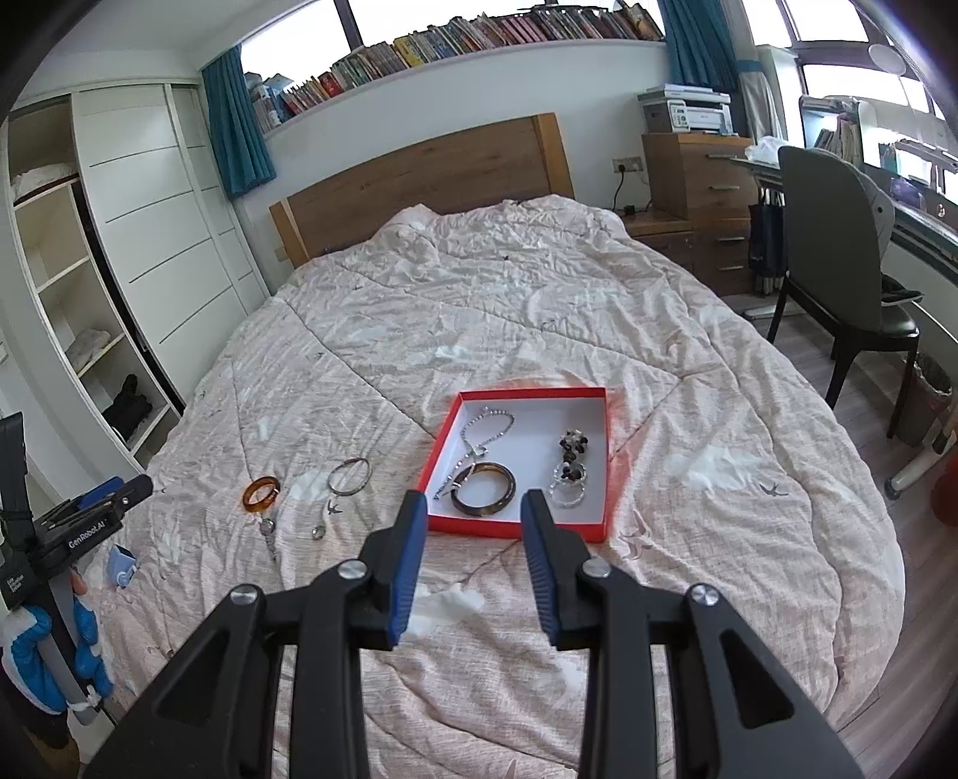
[request] Is the box at (543, 412)'s width under 10 cm?
[reply] No.
[request] Tell me how far it is between the wooden headboard at (517, 158) and the box at (543, 412). Give it in cm. Round it. Digits only.
[reply] 156
